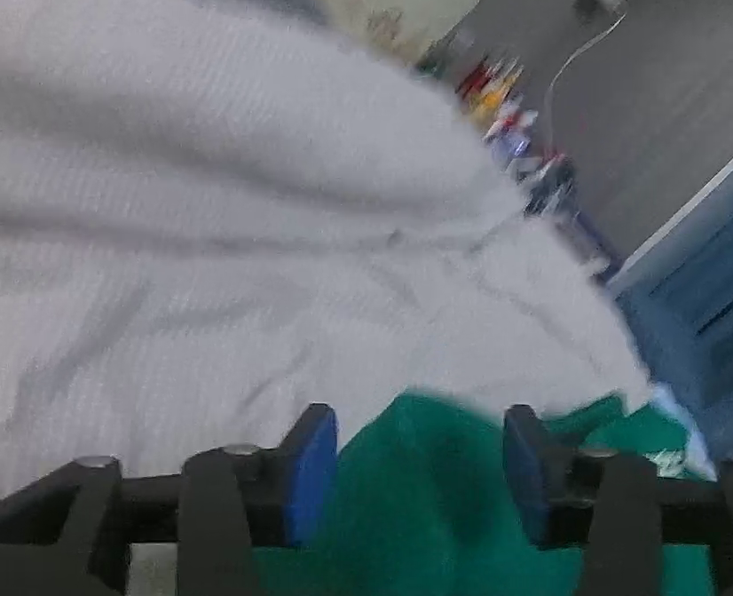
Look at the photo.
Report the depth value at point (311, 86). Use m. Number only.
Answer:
0.462
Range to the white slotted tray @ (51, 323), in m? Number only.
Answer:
white slotted tray not found
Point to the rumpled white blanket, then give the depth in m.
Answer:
(66, 194), 0.329 m
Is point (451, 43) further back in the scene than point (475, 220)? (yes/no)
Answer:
yes
